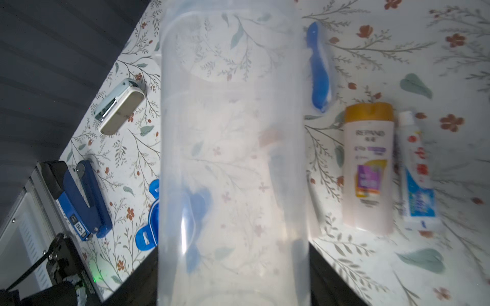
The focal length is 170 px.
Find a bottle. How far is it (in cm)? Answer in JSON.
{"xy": [370, 121], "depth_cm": 17.3}
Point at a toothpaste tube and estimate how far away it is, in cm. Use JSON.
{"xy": [421, 214], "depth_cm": 16.1}
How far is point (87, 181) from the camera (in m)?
0.322
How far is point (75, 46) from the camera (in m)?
0.358
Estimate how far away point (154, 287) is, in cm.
6.9
